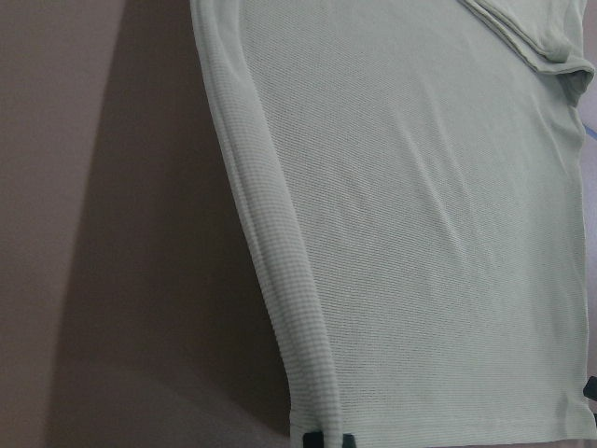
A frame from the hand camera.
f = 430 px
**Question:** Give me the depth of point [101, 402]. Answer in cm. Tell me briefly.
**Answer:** About 21.1 centimetres.

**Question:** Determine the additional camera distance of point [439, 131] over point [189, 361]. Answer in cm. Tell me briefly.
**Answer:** Close to 14.8 centimetres.

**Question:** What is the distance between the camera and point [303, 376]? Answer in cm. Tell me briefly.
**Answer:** Point [303, 376] sits about 17.6 centimetres away.

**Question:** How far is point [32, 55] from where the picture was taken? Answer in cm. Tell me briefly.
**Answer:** About 21.4 centimetres from the camera.

